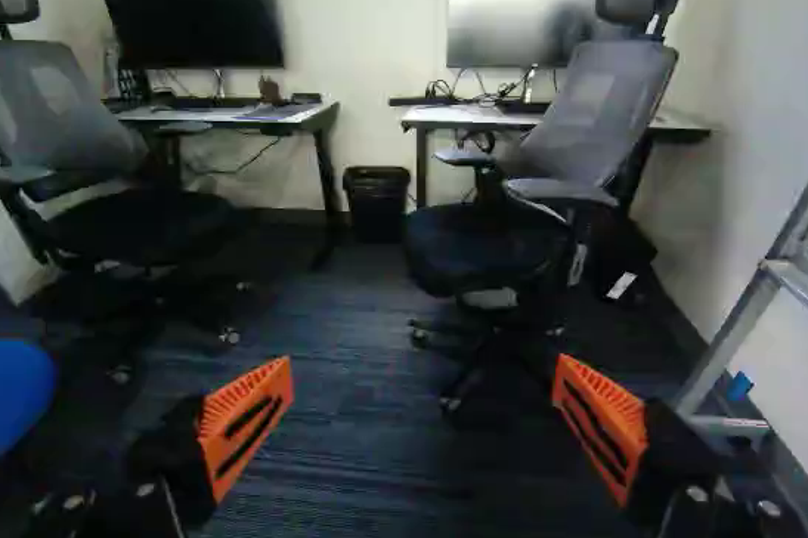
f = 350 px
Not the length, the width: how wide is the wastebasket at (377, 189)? 32 centimetres.
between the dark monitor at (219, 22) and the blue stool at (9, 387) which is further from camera The dark monitor.
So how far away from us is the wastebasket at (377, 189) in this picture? 201 centimetres.
